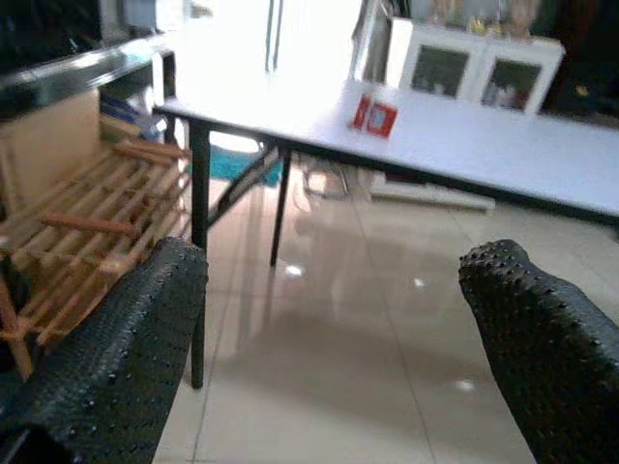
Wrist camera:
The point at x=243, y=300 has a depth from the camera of 119.0 cm.
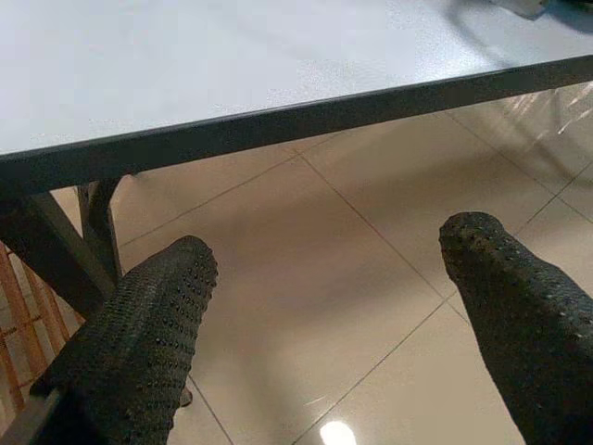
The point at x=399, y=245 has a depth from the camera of 86.3 cm.
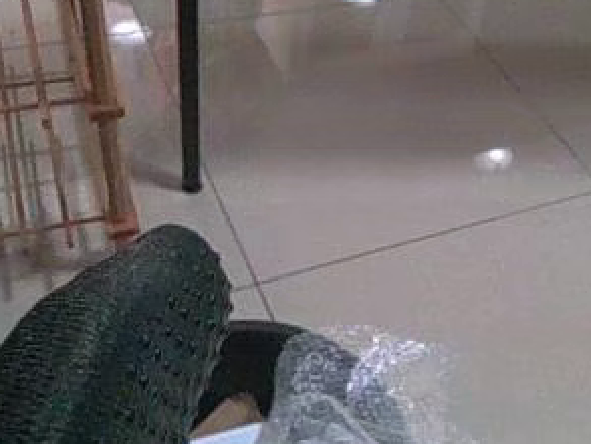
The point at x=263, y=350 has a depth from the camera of 65.7 cm.
